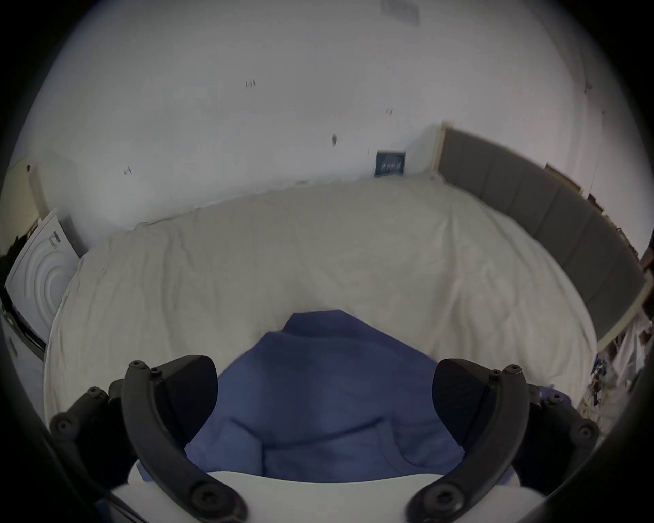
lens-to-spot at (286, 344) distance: 27.4 cm
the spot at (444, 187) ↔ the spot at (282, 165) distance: 73.2 cm
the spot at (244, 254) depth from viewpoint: 43.0 cm
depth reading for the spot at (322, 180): 83.7 cm
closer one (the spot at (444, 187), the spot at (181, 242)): the spot at (181, 242)
